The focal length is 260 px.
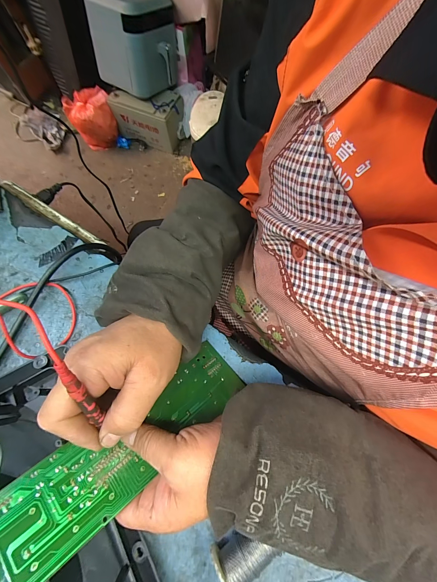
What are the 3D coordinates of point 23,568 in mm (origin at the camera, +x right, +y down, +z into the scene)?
(-133, 189, 179)

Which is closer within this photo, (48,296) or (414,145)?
(414,145)

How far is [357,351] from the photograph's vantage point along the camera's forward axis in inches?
7.27

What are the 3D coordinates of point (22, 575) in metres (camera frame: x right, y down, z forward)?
(-0.133, 0.193, 0.177)

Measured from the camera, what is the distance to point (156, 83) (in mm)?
1277

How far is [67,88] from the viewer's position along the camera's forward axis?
1479 millimetres

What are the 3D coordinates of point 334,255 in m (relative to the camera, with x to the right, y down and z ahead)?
(0.066, -0.020, 0.148)

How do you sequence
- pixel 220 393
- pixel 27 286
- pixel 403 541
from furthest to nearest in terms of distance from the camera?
pixel 27 286 → pixel 220 393 → pixel 403 541

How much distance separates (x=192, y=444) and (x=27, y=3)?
1.884 metres

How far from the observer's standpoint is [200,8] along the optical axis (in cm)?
121.5

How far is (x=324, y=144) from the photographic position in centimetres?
16.9

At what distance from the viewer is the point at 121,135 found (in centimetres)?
152.5

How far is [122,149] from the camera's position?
1494 mm

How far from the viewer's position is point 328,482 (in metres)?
0.179

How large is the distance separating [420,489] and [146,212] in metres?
1.419

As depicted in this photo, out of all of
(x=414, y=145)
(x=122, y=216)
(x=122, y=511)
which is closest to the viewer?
(x=414, y=145)

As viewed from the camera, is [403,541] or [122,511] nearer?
[403,541]

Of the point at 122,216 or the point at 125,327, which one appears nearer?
the point at 125,327

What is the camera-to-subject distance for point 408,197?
143mm

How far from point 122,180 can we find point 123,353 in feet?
4.843

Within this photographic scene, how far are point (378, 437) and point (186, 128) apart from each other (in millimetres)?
1617

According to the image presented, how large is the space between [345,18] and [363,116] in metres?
0.054

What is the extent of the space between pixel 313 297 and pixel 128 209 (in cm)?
135.9
